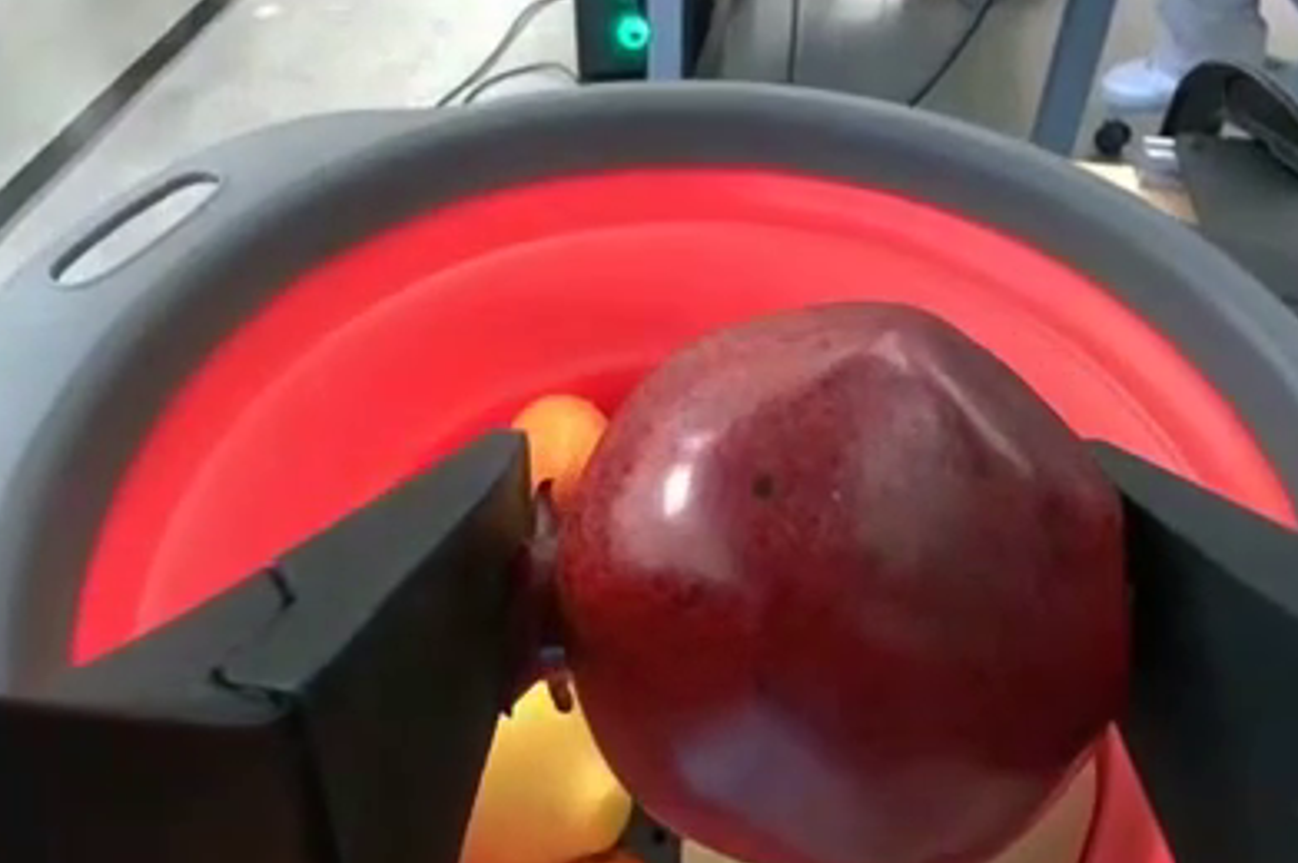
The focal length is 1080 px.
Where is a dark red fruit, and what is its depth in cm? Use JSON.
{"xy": [838, 582], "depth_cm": 7.2}
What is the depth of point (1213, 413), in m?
0.177
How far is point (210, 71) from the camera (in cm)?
219.9
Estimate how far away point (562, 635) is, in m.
0.092
